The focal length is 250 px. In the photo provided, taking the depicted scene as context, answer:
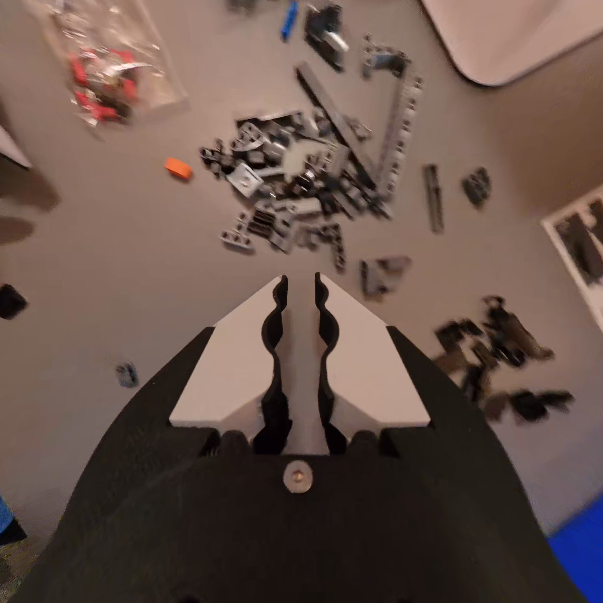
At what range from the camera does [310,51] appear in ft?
0.607

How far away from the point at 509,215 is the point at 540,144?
0.060m

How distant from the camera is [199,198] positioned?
7.10 inches

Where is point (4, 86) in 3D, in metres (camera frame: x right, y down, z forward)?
(-0.202, -0.146, 0.172)

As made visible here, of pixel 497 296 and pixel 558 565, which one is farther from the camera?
pixel 497 296

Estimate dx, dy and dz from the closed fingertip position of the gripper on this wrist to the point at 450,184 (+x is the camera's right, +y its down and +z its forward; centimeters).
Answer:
(11.2, -7.3, 3.9)

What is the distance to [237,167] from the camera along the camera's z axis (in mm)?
179

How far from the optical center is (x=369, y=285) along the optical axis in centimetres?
17.5

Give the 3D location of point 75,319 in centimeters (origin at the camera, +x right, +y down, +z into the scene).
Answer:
(-15.6, 1.2, 17.5)

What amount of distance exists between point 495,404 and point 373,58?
0.866 ft

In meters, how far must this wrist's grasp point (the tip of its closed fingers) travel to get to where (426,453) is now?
0.111

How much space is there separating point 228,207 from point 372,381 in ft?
0.521

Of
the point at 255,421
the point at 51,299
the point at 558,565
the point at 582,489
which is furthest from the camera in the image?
the point at 582,489

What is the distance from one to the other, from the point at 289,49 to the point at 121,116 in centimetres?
12.8

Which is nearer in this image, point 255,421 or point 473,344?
point 255,421

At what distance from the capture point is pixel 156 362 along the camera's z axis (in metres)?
0.178

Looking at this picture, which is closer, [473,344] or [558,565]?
[558,565]

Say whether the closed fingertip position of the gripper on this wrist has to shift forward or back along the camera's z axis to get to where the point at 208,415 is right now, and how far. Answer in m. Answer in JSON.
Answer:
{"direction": "back", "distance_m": 0.088}

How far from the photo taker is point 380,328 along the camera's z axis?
0.309ft

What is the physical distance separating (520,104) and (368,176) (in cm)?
13.9

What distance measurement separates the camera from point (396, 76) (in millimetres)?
189

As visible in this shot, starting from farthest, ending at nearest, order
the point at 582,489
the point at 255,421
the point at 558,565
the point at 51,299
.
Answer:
the point at 582,489 → the point at 51,299 → the point at 255,421 → the point at 558,565

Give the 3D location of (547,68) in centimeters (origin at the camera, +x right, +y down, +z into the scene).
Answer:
(19.0, -17.9, 19.5)

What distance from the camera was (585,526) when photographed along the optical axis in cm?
18.3

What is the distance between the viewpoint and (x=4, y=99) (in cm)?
17.2

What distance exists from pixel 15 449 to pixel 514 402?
0.353m

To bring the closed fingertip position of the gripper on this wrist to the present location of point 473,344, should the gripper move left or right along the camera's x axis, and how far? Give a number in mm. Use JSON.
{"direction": "right", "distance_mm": 129}
